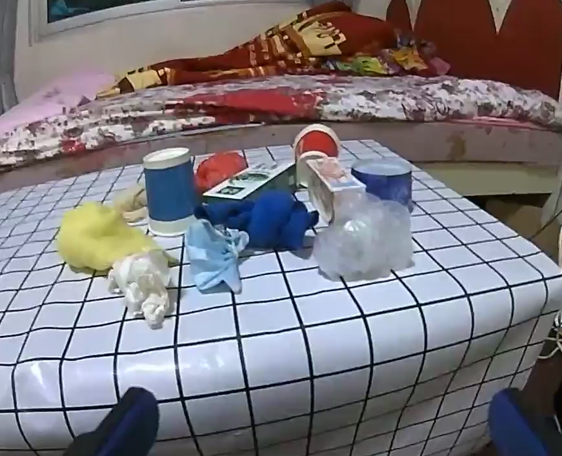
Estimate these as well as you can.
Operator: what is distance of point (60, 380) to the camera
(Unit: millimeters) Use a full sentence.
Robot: From where the picture was taken, point (60, 380) is about 237 millimeters away.
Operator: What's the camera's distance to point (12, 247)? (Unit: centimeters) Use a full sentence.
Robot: From the lens, point (12, 247) is about 43.1 centimeters away.
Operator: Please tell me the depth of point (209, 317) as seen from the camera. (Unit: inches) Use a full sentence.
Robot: Along the camera's viewing axis, point (209, 317) is 11.4 inches out.
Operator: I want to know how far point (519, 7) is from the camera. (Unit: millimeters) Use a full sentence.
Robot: The depth of point (519, 7) is 1018 millimeters.
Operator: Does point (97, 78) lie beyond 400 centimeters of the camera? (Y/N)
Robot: N.
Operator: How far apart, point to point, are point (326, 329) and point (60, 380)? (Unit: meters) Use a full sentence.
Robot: Going straight from point (326, 329) to point (60, 380) covers 0.199 meters.
